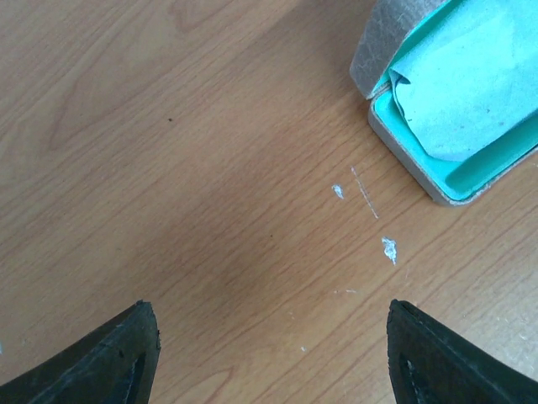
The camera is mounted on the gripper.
1. Please say distance from gripper finger tip until the grey lid @ 395,18. Roughly is fine.
~10 centimeters
2. How far away is the pale blue cloth @ 466,84 from the hand's fingertips? Roughly is fine.
~15 centimeters
